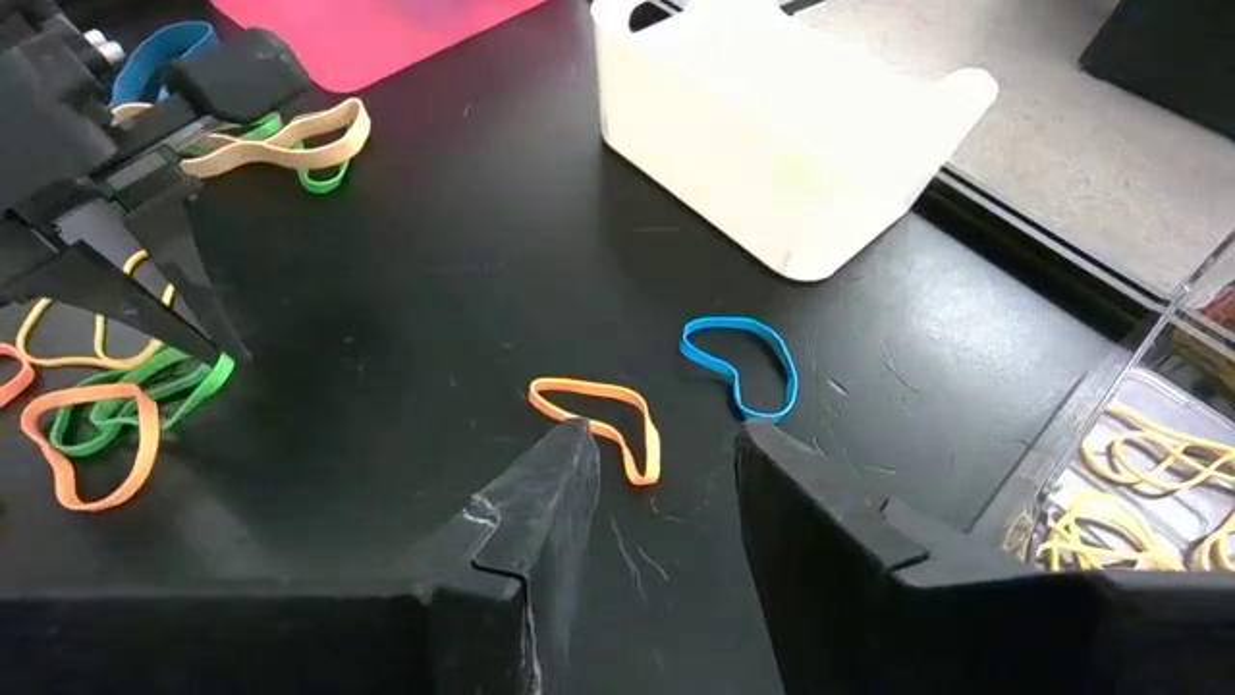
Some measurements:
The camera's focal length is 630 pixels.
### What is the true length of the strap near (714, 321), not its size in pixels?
6.2 centimetres.

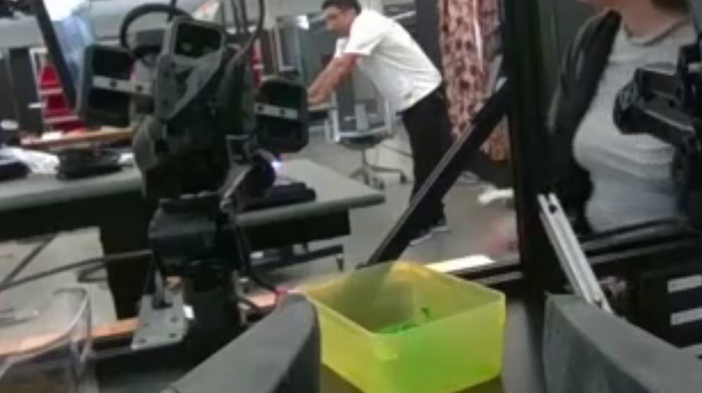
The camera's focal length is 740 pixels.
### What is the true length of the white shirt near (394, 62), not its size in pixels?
61.3 centimetres.

